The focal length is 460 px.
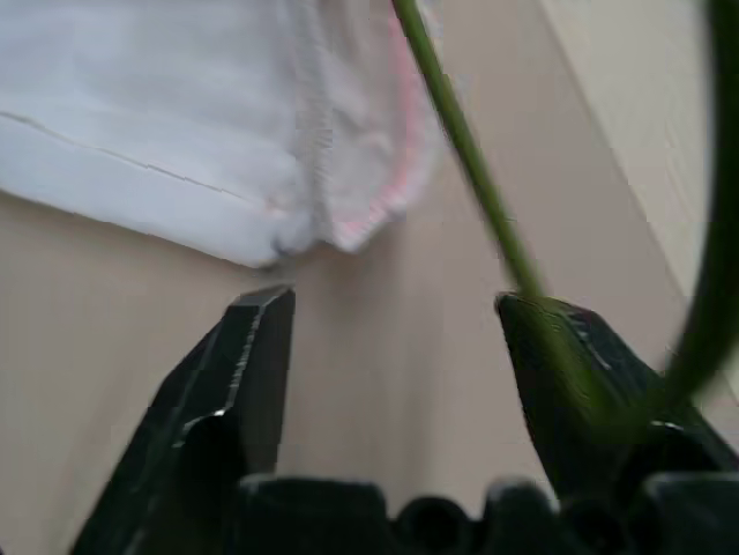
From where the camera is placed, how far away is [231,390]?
0.062m

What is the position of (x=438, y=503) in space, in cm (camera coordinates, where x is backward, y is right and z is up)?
(-6.2, 1.0, -3.1)

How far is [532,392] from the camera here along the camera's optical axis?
7.9cm

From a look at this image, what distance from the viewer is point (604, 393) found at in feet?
0.210

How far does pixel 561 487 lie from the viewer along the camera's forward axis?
0.071 m

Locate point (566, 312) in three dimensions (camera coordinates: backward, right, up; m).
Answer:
(-0.077, 0.034, -0.006)

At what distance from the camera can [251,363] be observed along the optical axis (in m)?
0.068

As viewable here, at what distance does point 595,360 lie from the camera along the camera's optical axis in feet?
0.222

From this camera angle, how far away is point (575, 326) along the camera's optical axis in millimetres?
73

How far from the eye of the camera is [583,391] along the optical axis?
66 mm

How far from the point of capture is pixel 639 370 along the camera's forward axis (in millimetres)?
66

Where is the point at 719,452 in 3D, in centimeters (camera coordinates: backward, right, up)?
(-6.2, 4.9, -2.4)
